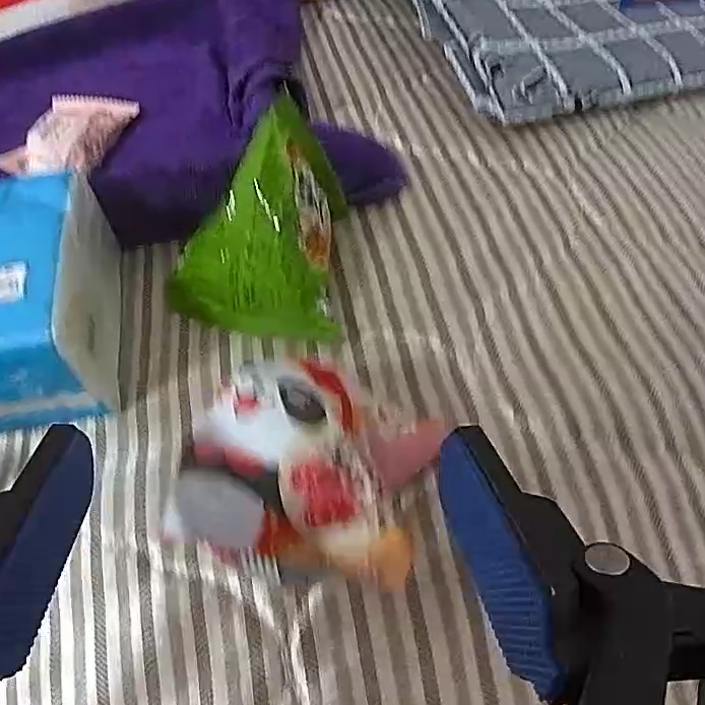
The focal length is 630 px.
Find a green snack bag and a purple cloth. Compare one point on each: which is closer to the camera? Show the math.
Green snack bag: at (251, 271), depth ~ 21.8 cm
Purple cloth: at (200, 56), depth ~ 36.9 cm
Compare the depths: 21.8 < 36.9
Closer: green snack bag
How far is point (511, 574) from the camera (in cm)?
7.6
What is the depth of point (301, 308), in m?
0.217
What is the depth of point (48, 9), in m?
0.399
